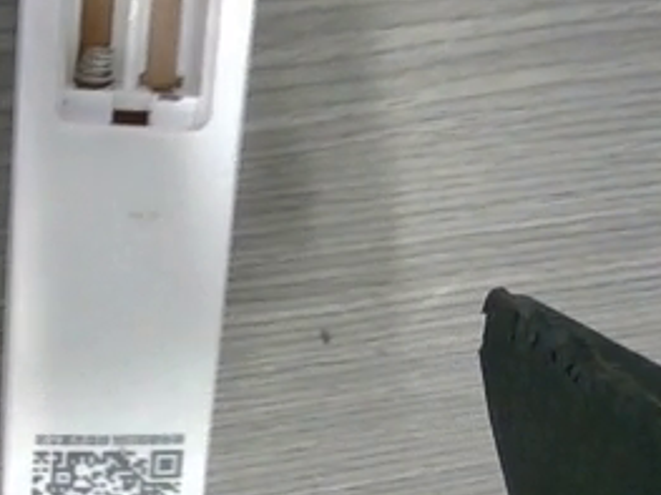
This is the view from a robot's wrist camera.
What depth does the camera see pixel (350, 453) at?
204 mm
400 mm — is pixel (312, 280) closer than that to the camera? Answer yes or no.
yes
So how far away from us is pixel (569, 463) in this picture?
121 mm
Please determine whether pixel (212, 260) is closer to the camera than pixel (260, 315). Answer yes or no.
yes
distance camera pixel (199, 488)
171 mm
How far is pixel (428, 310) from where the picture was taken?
200 mm
